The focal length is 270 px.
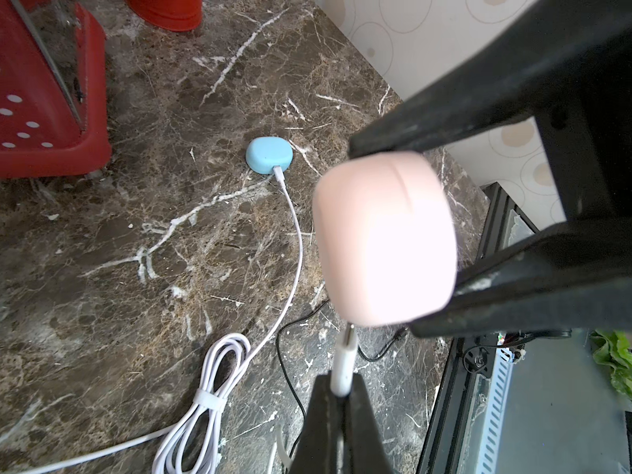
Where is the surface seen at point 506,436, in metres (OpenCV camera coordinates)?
(0.292, 0.286, 0.382)

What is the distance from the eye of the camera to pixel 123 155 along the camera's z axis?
0.979 ft

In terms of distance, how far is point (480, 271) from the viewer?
3.21 inches

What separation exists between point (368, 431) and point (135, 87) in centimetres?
40.1

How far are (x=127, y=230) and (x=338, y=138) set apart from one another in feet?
1.010

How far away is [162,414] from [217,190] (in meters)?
0.215

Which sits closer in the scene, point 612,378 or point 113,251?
point 113,251

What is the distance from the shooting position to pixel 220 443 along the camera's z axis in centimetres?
25.4

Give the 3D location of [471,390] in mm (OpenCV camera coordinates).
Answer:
(235, 217, 382)

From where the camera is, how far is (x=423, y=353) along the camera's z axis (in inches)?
14.70

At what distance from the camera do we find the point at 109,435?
229 mm

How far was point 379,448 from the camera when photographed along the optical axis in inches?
2.38

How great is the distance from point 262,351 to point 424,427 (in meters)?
0.239

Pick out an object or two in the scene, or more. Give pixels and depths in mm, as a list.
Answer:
- pink case (383, 238): 53 mm
- blue case (270, 154): 340 mm

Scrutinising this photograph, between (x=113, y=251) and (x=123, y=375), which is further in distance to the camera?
(x=113, y=251)

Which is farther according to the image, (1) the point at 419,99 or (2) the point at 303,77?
(2) the point at 303,77

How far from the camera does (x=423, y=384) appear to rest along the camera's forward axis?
1.177ft

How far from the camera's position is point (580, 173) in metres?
0.087
